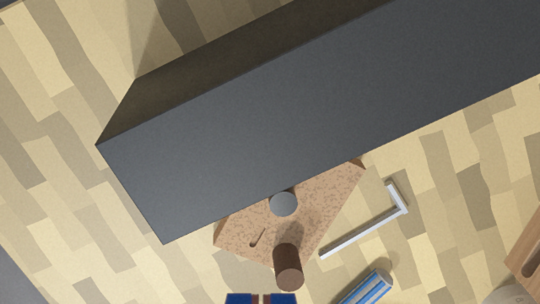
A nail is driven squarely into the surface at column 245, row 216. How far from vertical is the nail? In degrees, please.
0
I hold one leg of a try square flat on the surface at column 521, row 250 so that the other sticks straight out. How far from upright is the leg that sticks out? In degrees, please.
90
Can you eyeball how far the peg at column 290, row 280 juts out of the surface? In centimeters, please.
3
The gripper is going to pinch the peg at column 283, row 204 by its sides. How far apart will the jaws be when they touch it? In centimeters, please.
2
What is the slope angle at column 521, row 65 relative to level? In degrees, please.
0
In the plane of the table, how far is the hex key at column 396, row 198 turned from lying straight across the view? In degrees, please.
33
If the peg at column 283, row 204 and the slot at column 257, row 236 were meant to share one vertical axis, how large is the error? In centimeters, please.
4
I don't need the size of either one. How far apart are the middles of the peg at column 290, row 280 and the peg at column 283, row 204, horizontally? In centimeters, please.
6
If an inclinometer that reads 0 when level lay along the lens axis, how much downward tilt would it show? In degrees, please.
66
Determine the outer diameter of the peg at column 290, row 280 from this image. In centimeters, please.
2
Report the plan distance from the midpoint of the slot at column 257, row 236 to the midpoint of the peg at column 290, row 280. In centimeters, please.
3
